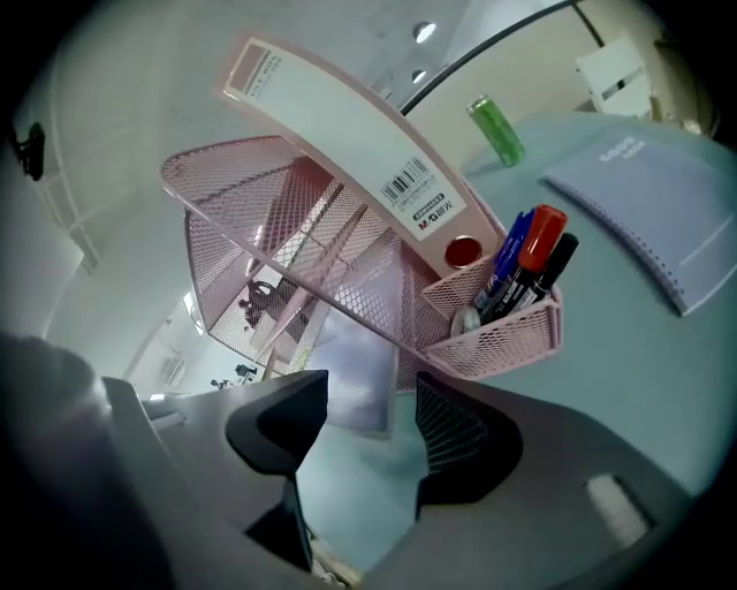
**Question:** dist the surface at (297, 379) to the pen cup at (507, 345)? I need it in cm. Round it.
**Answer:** 14 cm

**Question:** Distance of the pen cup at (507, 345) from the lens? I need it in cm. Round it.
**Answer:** 10 cm

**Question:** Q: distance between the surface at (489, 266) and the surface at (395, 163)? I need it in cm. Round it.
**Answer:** 10 cm

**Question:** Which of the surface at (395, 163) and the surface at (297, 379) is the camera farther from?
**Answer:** the surface at (395, 163)

